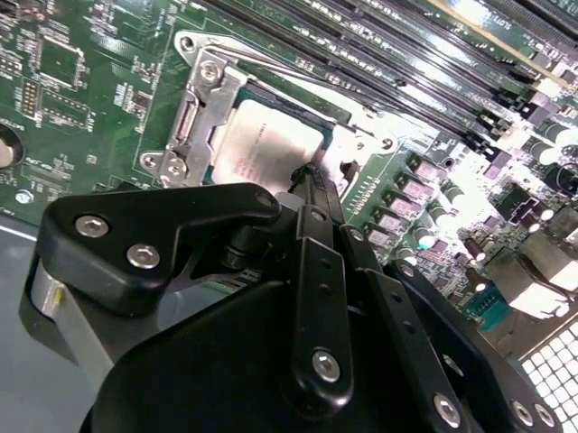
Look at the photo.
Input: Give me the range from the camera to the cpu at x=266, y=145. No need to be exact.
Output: 0.15 m
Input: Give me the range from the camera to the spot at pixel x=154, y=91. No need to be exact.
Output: 0.15 m
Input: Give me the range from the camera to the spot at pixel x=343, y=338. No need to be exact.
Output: 0.07 m
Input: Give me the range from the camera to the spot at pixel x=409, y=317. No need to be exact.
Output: 0.09 m
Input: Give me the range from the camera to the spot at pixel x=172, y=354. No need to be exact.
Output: 0.06 m
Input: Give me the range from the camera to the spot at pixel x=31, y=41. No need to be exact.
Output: 0.14 m
